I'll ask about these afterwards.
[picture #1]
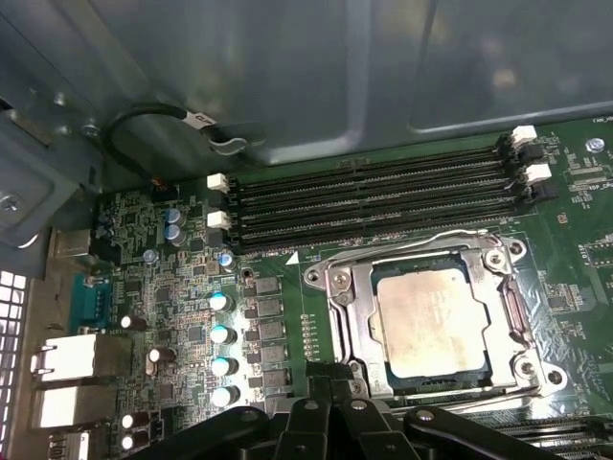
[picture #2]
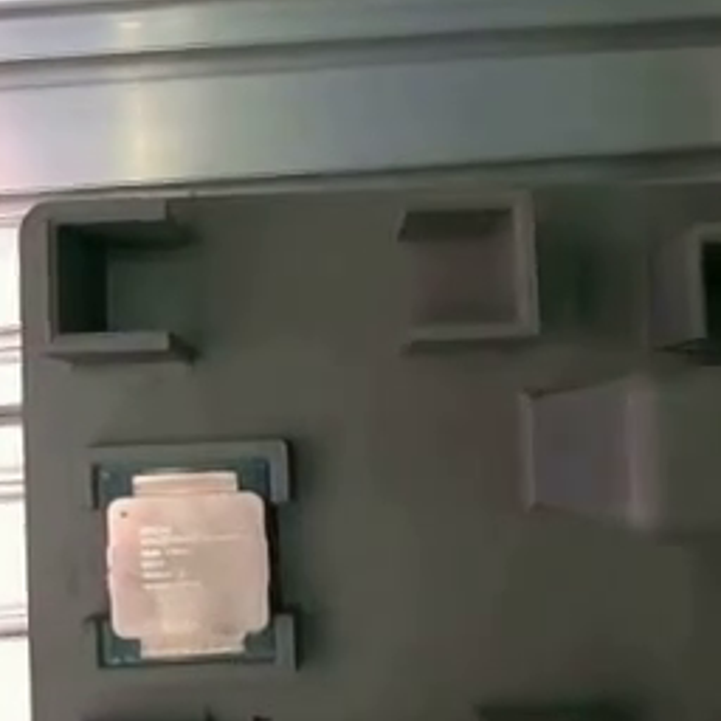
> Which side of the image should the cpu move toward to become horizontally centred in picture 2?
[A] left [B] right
B
